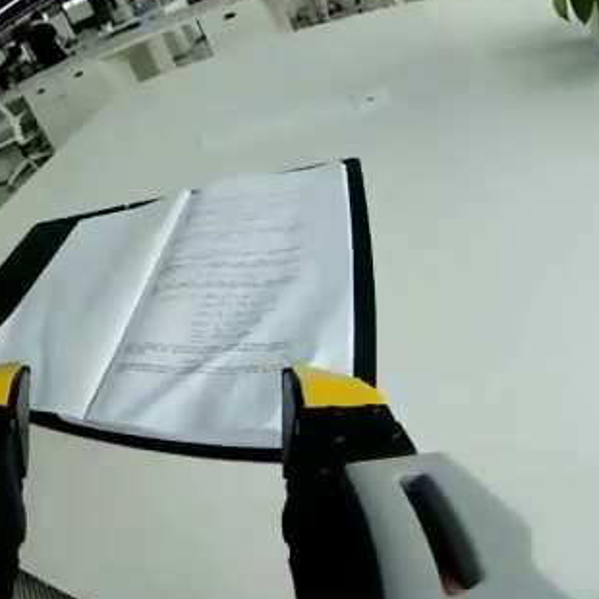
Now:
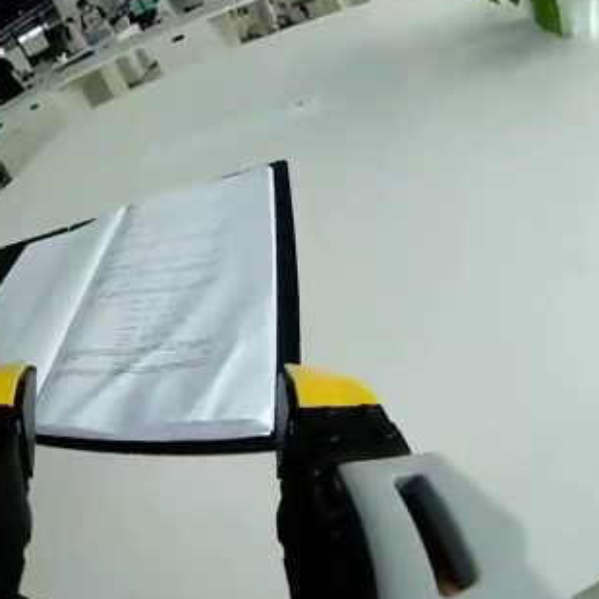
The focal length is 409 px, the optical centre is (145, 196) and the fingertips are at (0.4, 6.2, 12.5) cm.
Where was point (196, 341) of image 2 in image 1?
[272, 343]
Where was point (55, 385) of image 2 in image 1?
[115, 380]
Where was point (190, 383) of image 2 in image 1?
[268, 388]
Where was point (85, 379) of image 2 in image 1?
[152, 376]
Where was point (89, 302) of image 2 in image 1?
[154, 292]
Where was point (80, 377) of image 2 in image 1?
[145, 373]
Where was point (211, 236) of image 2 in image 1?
[286, 232]
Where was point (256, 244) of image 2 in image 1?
[333, 244]
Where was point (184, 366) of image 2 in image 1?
[261, 369]
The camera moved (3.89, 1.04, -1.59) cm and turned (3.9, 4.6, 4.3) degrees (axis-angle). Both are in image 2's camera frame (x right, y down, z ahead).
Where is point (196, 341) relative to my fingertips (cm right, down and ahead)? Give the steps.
Same point in image 1: (272, 343)
Lens distortion: too large to triangulate
Estimated depth ≈ 26.7 cm
Right of the camera ≈ 3.5 cm
Down from the camera ≈ 9.9 cm
Offset = (right, down, depth) - fingertips = (3.5, 9.9, 26.7) - (0.4, 6.2, 12.5) = (3.1, 3.7, 14.2) cm
Between the fingers? no
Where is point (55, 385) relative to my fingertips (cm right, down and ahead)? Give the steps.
Same point in image 1: (115, 380)
Lens distortion: too large to triangulate
Estimated depth ≈ 29.2 cm
Right of the camera ≈ -7.1 cm
Down from the camera ≈ 14.9 cm
Offset = (right, down, depth) - fingertips = (-7.1, 14.9, 29.2) - (0.4, 6.2, 12.5) = (-7.5, 8.7, 16.7) cm
Between the fingers? no
